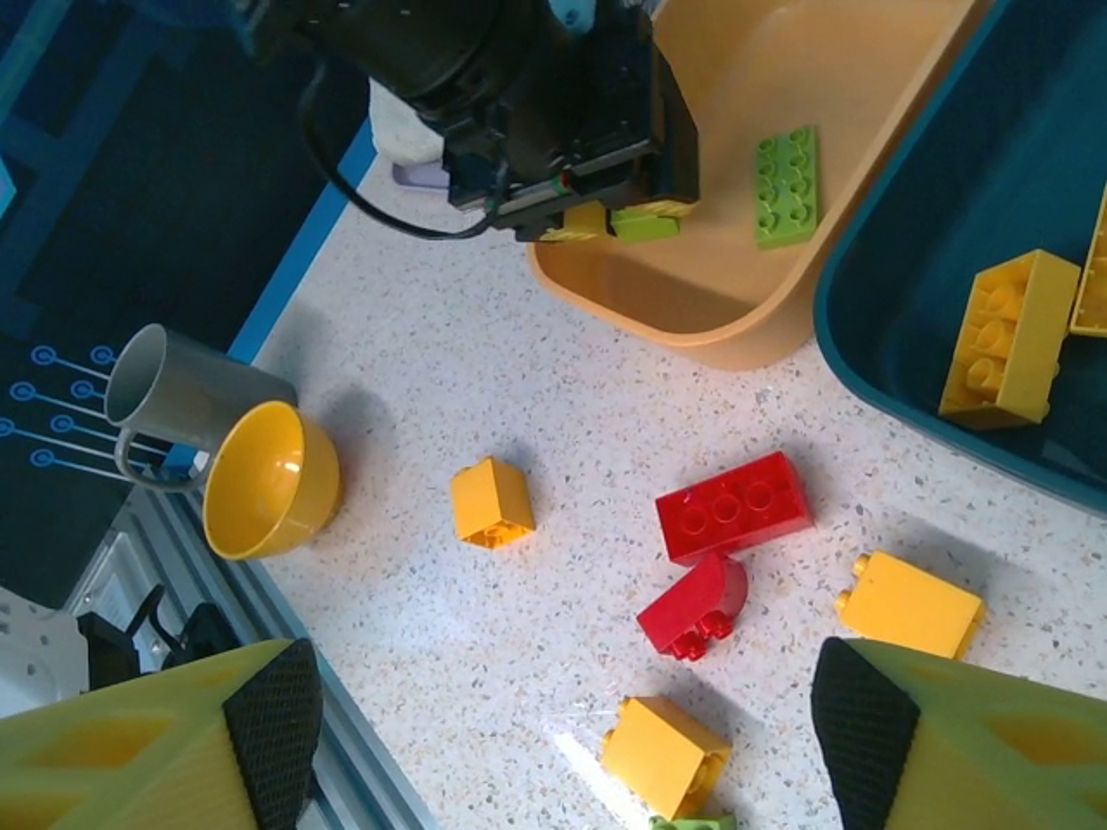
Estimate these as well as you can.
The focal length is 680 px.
**i wonder if the green brick at (786,180) is wider than 6 centimeters
Reply YES or NO.**
NO

**Let me know the depth of the yellow brick at (666,756). (Unit: centimeters)**
approximately 27.4 centimeters

